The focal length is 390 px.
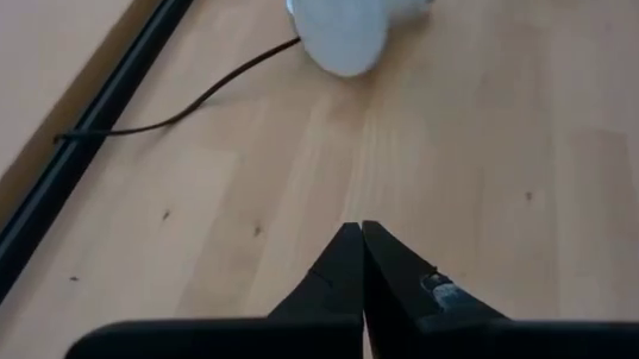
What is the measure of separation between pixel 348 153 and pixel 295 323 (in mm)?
243

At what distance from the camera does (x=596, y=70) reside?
27.3 centimetres

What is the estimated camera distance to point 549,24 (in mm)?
303

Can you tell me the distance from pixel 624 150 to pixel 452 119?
10.8 cm

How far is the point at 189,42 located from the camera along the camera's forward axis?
0.373 meters

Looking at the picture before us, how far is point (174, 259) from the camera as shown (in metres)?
0.259

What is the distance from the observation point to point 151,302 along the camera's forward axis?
24.7 cm

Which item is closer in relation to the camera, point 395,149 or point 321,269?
point 321,269

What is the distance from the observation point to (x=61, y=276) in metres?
0.268

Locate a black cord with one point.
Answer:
(185, 113)

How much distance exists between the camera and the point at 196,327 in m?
0.036

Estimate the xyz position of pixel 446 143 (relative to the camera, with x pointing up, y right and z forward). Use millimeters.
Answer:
(25, 89, 266)

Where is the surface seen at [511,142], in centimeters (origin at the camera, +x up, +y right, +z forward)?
(2.5, 13.0, 25.7)

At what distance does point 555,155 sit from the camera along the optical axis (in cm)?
24.7

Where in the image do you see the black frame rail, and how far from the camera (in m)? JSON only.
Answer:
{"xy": [74, 159], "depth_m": 0.307}

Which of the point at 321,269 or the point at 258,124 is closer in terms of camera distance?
the point at 321,269

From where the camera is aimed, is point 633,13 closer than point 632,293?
No

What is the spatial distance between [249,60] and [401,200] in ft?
0.632

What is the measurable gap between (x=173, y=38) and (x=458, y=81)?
275 millimetres
